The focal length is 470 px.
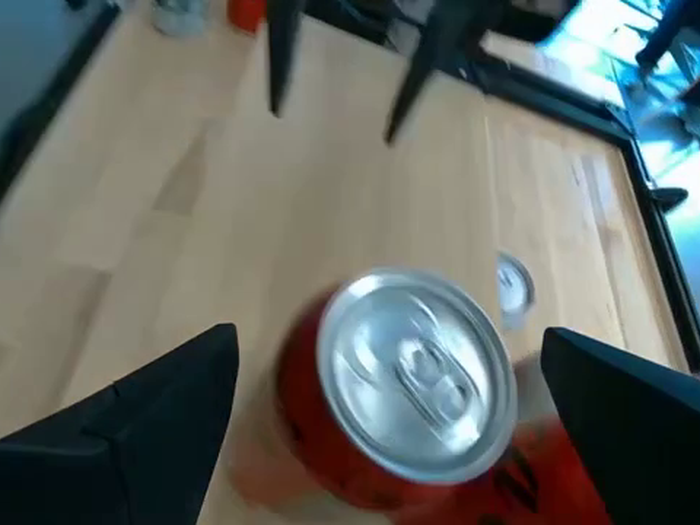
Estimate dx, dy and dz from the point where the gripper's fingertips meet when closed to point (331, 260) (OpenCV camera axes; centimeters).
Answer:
(-2.3, -2.0, 16.3)

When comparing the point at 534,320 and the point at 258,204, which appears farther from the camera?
the point at 534,320

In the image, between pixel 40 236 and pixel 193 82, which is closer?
pixel 40 236

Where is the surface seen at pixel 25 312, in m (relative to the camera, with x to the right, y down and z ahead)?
(-0.231, 0.036, 0.337)

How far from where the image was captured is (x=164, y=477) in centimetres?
7.3

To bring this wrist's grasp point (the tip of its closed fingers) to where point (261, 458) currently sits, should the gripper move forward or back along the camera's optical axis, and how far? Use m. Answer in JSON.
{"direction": "forward", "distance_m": 0.100}

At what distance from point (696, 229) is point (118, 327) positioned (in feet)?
9.47

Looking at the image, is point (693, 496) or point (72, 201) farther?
point (72, 201)

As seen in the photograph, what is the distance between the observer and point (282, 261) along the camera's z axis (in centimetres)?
26.0

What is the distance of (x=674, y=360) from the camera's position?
555mm

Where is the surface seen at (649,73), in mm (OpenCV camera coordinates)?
(2044, -1288, 3148)

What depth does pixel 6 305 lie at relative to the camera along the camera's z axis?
33.6cm

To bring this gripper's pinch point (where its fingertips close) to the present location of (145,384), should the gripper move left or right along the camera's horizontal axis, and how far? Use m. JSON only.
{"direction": "left", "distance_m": 0.045}

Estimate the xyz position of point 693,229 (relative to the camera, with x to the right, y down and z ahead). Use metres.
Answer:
(1.799, -0.172, 2.417)

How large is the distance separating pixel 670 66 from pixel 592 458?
4019 mm

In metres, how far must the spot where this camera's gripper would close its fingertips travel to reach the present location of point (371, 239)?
0.18

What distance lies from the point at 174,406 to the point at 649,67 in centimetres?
388.2

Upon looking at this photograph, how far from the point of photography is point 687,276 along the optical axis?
62.1 cm

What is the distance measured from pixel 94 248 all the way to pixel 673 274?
67.7cm

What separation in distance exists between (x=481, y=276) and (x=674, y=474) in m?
0.24

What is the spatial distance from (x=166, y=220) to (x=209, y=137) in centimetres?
10.8

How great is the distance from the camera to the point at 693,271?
2.24 m

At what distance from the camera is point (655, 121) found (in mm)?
2845

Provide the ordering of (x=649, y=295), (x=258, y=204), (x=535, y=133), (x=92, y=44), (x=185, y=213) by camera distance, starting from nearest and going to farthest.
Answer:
(x=258, y=204)
(x=185, y=213)
(x=92, y=44)
(x=649, y=295)
(x=535, y=133)

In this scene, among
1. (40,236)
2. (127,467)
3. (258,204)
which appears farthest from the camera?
(40,236)

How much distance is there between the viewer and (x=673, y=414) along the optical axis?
68 mm

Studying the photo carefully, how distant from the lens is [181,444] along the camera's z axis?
0.08 metres
